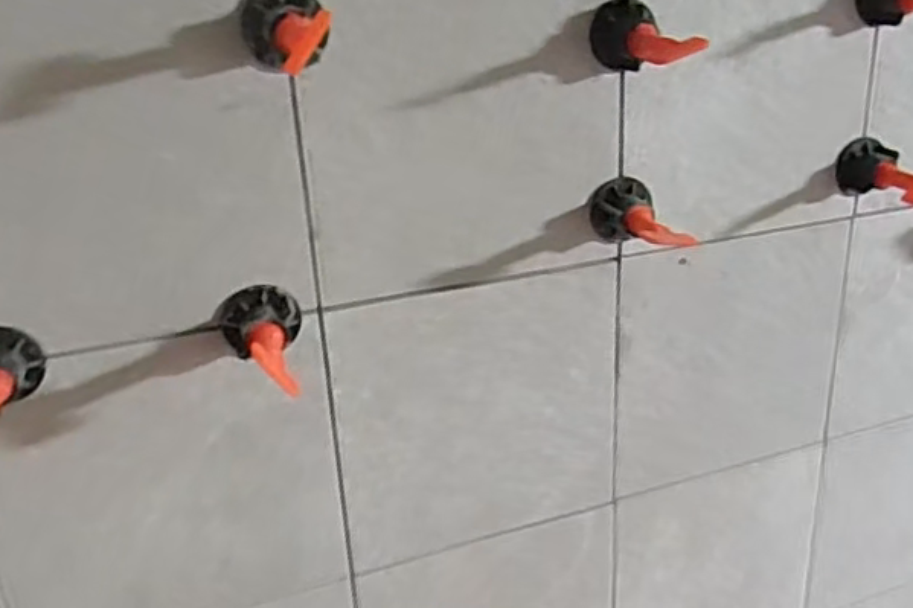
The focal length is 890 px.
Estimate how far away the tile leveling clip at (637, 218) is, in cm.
42.3
